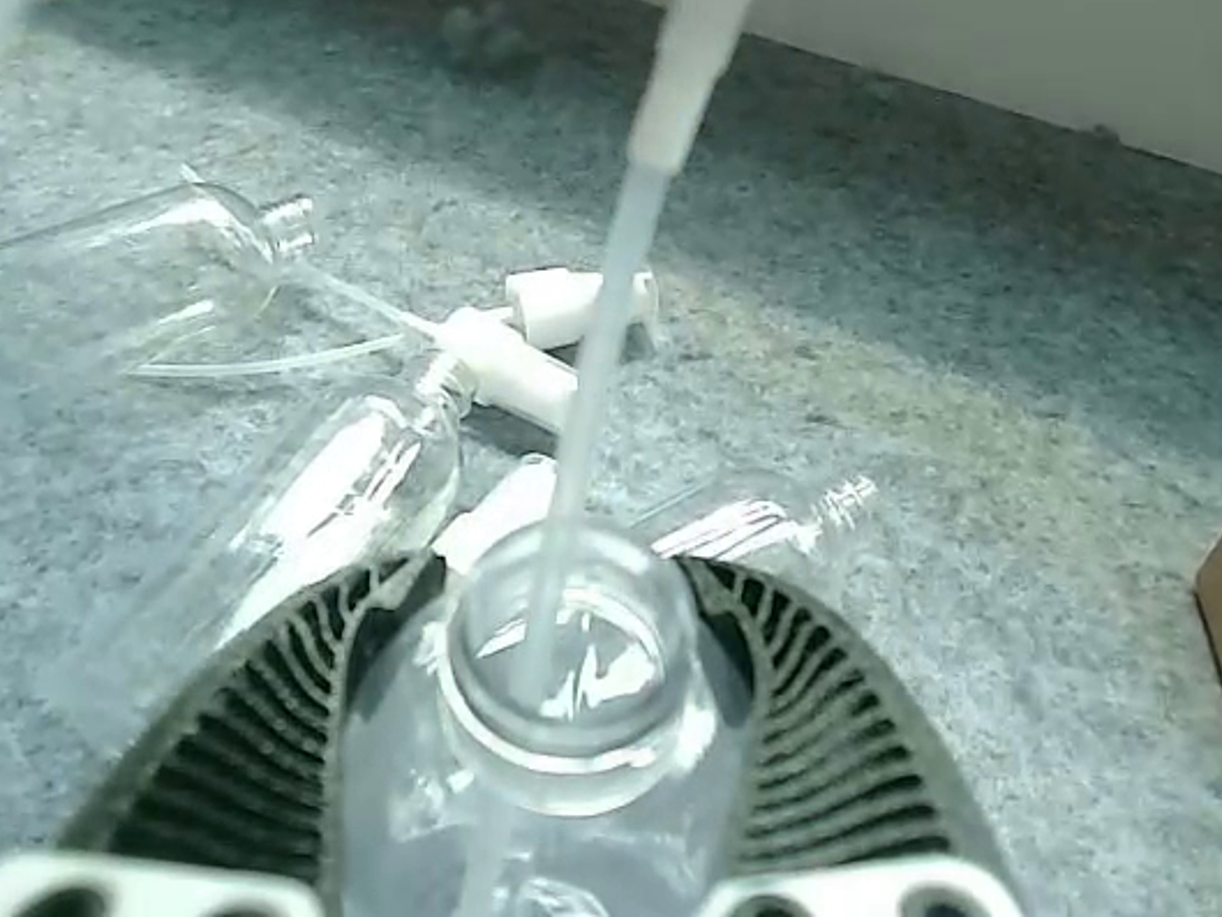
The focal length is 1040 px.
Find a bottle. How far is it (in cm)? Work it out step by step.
Position in the image: (153, 287)
Opposite edges: (74, 220), (131, 364)
Apparent size = sqrt((131 - 74)**2 + (364 - 220)**2) = 155 px
True size ~ 4.3 cm
Distance from the camera = focal length * true size / apparent size = 1040 * 4.3 / 155 = 28.9 cm
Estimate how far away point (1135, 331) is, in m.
0.334
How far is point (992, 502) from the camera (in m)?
0.277
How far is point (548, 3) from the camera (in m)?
0.465
